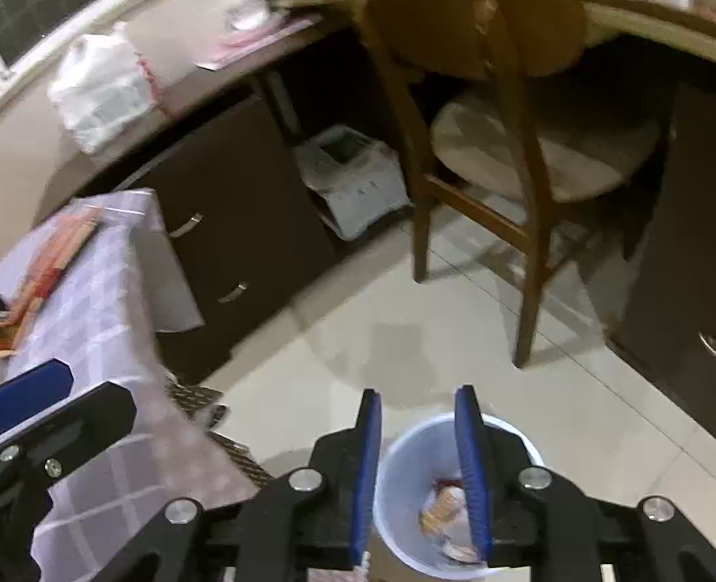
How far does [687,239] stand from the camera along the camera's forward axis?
45.6cm

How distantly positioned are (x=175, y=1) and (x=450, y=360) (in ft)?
4.101

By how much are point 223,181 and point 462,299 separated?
64.9cm

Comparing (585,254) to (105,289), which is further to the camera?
(585,254)

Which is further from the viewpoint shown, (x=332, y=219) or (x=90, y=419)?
(x=332, y=219)

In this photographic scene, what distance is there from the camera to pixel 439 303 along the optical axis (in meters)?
1.037

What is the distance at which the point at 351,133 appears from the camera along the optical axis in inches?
49.16

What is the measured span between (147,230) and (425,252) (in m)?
0.694

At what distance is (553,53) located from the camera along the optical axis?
14.94 inches

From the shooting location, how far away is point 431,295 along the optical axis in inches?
41.81

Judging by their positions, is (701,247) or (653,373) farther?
(653,373)

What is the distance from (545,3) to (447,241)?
33.84 inches

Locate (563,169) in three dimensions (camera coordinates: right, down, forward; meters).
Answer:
(0.343, -0.210, 0.613)

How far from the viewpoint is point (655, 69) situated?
606 mm

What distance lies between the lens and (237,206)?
2.987 feet

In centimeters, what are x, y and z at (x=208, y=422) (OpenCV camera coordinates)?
(-18.3, 15.4, 45.3)

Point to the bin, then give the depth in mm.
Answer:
(404, 493), 628 mm

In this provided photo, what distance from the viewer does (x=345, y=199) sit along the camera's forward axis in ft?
3.632
